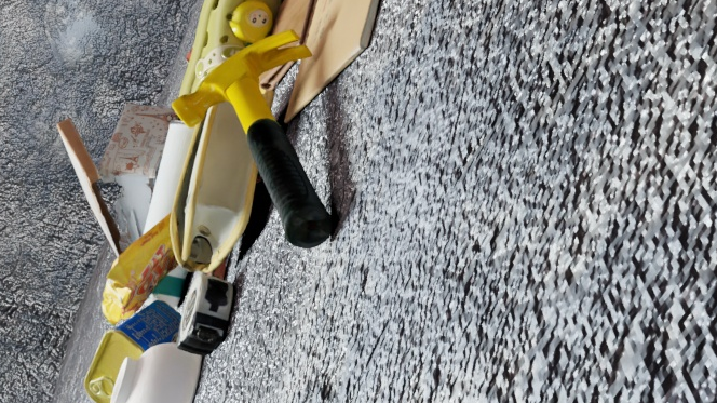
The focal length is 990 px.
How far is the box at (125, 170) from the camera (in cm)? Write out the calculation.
Opposite edges: (124, 106), (124, 248)
True size across the view ≈ 18.9 cm
Apparent size = 248 - 106 = 142 px
Depth = focal length · true size / apparent size = 990 · 18.9 / 142 = 131.8 cm
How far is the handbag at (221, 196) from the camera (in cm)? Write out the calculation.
Opposite edges: (231, 105), (183, 267)
True size across the view ≈ 16.2 cm
Apparent size = √((231 - 183)² + (267 - 105)²) = 169 px
Depth = focal length · true size / apparent size = 990 · 16.2 / 169 = 94.9 cm
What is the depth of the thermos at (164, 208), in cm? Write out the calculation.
Opposite edges: (172, 122), (164, 300)
True size across the view ≈ 21.7 cm
Apparent size = √((172 - 164)² + (300 - 122)²) = 178 px
Depth = focal length · true size / apparent size = 990 · 21.7 / 178 = 120.7 cm
